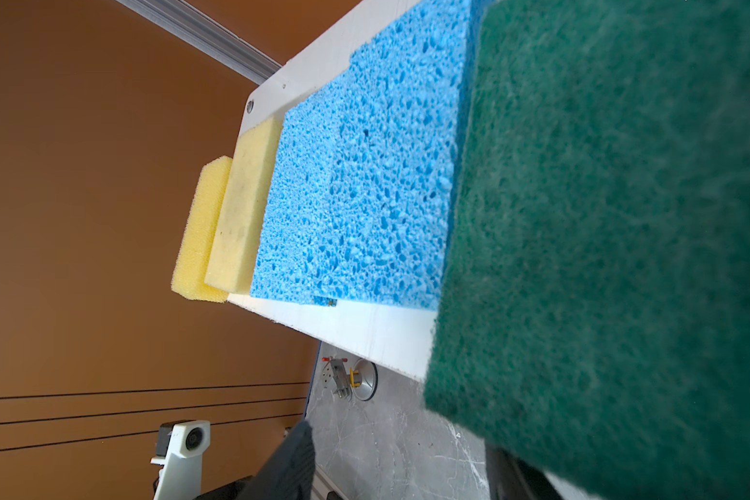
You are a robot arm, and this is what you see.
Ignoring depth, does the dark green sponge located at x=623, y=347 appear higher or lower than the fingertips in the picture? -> In the picture, the dark green sponge located at x=623, y=347 appears higher than the fingertips.
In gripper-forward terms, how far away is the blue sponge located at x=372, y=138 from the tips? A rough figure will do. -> Something like 0.08m.
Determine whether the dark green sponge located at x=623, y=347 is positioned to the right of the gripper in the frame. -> yes
